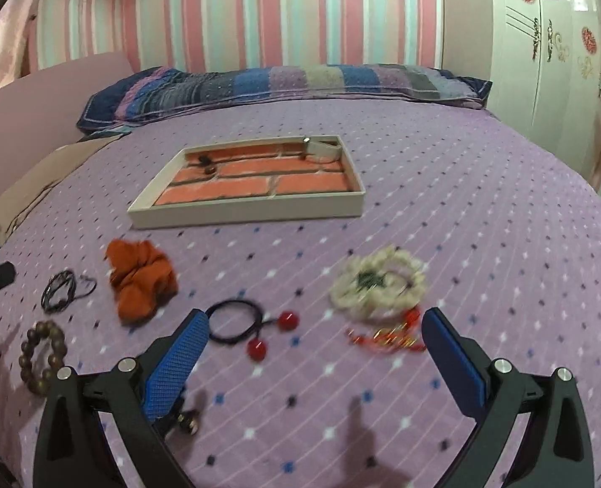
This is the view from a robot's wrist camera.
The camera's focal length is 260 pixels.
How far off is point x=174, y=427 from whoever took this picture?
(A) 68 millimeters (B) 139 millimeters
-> (B) 139 millimeters
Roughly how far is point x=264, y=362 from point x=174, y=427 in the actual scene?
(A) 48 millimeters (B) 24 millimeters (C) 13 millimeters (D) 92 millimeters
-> (D) 92 millimeters
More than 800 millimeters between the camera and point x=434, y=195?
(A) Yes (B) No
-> (B) No
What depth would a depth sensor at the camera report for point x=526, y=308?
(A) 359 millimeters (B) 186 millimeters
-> (B) 186 millimeters
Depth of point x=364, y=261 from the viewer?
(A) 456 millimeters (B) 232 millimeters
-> (B) 232 millimeters
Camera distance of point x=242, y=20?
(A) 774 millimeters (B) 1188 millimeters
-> (B) 1188 millimeters
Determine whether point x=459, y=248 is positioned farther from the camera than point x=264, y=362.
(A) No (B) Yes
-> (B) Yes
